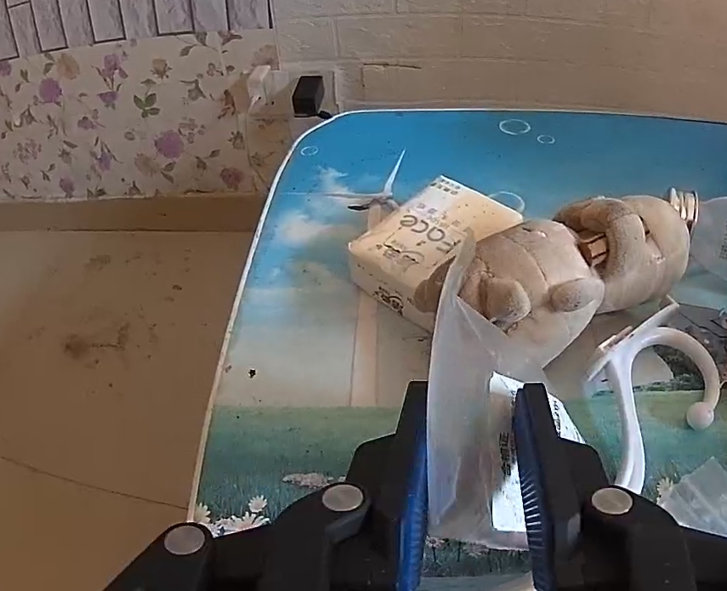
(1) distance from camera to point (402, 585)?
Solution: Roughly 6.6 cm from the viewpoint.
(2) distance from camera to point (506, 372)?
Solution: Roughly 11.7 cm from the viewpoint.
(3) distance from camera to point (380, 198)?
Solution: Roughly 26.7 cm from the viewpoint.
